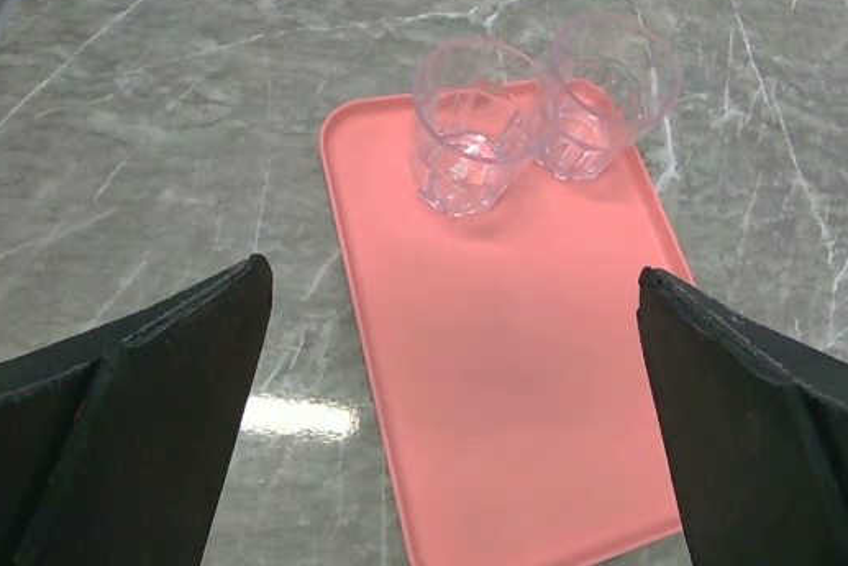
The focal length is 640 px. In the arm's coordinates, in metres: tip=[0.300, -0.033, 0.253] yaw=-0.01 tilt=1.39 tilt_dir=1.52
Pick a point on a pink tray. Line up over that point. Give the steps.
Pink tray: at (497, 320)
Where the gripper would land: (370, 437)
Error right in the image ~ 0.071 m
Error up in the image ~ 0.072 m
Image right, in the arm's axes = (cos(yaw), sin(yaw)) = (cos(-0.01), sin(-0.01)) = (1.000, -0.010)
Image up, in the arm's axes = (-sin(yaw), cos(yaw)) = (0.010, 1.000)
Move = error right * image right + error up * image up = 0.071 * (1.000, -0.010) + 0.072 * (0.010, 1.000) = (0.072, 0.071) m
New position = tip + move = (0.300, -0.033) + (0.072, 0.071) = (0.372, 0.038) m
Distance to move = sqrt(0.072**2 + 0.071**2) = 0.101 m
Lined up before the move (within 0.02 m)? 0.101 >= 0.02, so no
